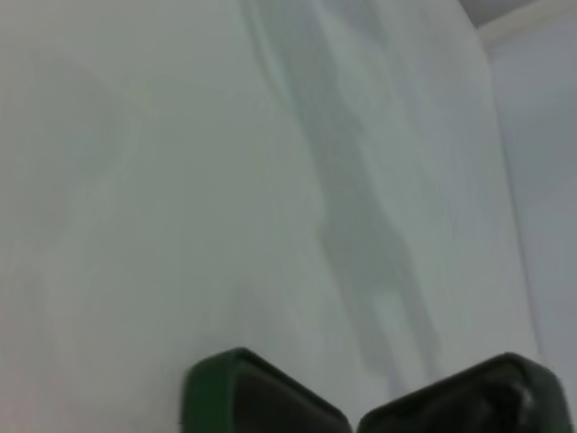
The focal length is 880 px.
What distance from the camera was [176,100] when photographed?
0.825ft

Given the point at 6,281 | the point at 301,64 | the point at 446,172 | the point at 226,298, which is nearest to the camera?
the point at 6,281

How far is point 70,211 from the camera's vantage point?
0.196 metres

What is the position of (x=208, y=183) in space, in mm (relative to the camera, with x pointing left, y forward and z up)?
(23, 253, 9)

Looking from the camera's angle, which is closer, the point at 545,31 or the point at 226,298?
the point at 226,298

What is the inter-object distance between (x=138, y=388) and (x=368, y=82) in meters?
0.234

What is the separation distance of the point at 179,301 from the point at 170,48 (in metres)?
0.079

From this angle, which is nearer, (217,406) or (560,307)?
(217,406)

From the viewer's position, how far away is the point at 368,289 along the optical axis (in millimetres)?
327

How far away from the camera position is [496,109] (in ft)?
1.911

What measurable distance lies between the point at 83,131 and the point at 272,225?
85 mm

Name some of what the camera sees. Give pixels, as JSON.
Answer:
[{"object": "glasses", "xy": [500, 409]}]

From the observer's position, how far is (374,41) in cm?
42.3

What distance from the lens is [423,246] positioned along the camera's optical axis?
1.293ft

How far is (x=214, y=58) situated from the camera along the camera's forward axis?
279 millimetres

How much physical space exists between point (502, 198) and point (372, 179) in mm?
186

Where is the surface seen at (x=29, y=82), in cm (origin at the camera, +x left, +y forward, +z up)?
(5.9, 19.9, 3.1)

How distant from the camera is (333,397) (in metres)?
0.278
